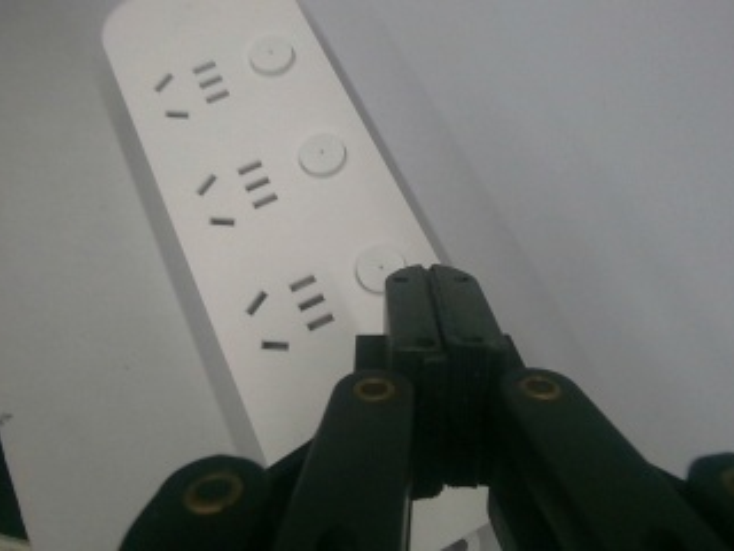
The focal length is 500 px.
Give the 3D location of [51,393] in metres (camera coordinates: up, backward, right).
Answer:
(-0.040, -0.169, -0.107)

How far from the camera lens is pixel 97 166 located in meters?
0.194

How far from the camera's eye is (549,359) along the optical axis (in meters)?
0.168

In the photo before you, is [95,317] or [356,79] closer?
[95,317]

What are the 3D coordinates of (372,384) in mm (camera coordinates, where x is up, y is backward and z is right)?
(-15, -70, 1)

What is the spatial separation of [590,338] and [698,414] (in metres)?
0.041

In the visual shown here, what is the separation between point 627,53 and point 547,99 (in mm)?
42

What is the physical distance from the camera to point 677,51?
203mm

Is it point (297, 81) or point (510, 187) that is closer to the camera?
point (297, 81)

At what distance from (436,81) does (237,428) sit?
152 millimetres

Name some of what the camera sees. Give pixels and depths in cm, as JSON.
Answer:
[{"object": "white power strip", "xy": [235, 173], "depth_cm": 15.6}]

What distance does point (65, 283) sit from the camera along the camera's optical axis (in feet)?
0.592

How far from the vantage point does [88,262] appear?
7.18 inches

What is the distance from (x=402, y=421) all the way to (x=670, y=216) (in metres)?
0.166

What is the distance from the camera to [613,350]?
0.169 metres

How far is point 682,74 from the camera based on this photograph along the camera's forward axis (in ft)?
0.655

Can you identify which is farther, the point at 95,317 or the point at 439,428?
the point at 95,317

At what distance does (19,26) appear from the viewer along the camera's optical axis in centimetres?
21.4
